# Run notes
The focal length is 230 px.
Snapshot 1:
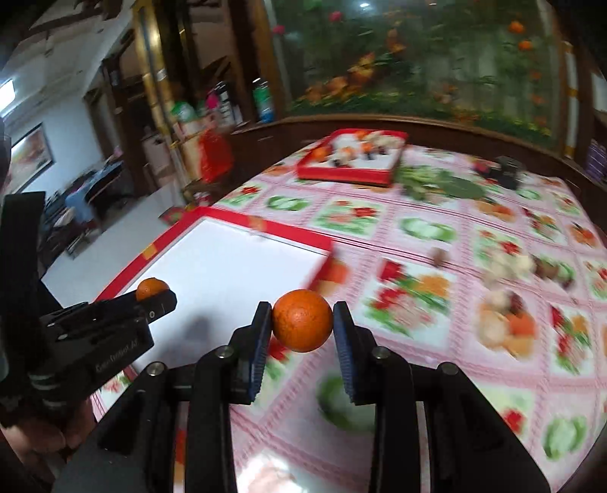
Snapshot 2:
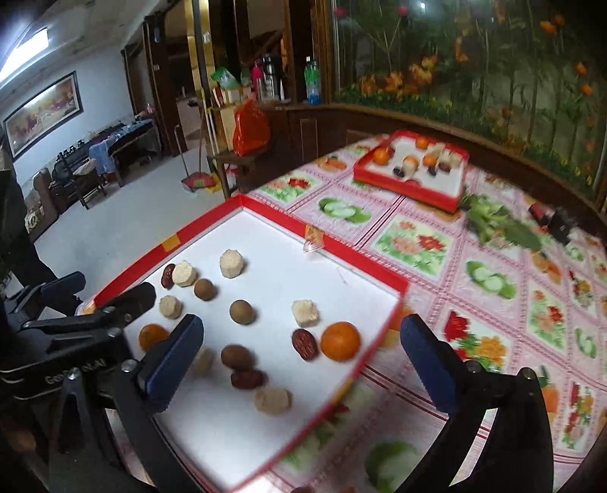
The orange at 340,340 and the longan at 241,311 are 0.092 meters apart.
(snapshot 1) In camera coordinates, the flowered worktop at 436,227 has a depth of 0.295 meters.
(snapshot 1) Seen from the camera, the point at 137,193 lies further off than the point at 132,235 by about 0.950 meters.
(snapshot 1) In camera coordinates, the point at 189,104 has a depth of 1.608 meters.
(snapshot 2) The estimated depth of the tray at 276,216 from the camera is 0.304 meters.
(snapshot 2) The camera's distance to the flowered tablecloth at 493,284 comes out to 0.221 meters.
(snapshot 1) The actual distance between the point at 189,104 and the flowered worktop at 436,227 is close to 2.172 meters.
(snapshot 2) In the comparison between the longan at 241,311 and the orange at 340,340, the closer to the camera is the orange.
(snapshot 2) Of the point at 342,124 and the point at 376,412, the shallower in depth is the point at 376,412.
